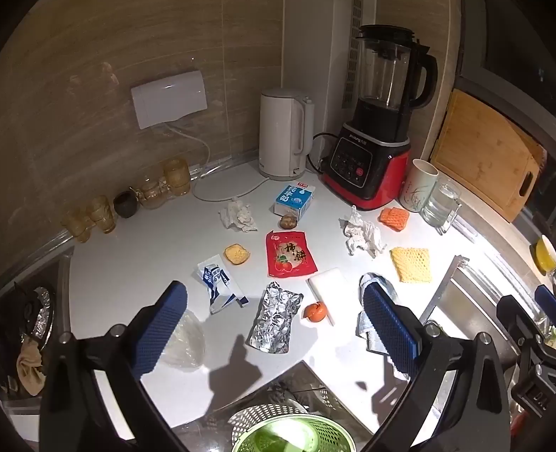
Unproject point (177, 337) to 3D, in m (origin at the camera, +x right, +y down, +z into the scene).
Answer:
(-0.170, 0.189, 0.306)

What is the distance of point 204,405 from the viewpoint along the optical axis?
0.228 m

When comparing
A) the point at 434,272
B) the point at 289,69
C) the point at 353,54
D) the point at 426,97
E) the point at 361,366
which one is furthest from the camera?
the point at 289,69

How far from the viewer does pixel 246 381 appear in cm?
26.5

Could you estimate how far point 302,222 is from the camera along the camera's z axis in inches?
20.15

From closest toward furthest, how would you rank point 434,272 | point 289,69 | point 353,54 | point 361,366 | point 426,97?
point 361,366
point 426,97
point 434,272
point 353,54
point 289,69

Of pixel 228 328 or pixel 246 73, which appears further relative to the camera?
pixel 246 73

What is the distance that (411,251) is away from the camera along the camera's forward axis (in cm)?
43.2

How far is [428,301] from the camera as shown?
1.159 ft

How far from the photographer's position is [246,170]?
672 millimetres

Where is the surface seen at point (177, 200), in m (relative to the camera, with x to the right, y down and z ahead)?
(-0.281, -0.072, 0.565)

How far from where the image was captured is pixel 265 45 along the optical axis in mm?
488

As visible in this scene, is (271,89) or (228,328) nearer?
(228,328)

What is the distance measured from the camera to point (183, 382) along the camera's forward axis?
0.251 m

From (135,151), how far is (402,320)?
2.089ft

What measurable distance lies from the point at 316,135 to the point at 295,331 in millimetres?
517

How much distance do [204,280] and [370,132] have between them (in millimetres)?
489

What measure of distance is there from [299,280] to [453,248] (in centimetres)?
44.8

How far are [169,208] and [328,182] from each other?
44.9 cm

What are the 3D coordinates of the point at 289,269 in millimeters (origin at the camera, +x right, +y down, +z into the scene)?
(21, 83, 413)

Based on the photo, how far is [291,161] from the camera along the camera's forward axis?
58.9 cm

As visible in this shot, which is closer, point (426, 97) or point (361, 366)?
point (361, 366)

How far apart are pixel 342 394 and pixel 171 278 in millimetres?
373
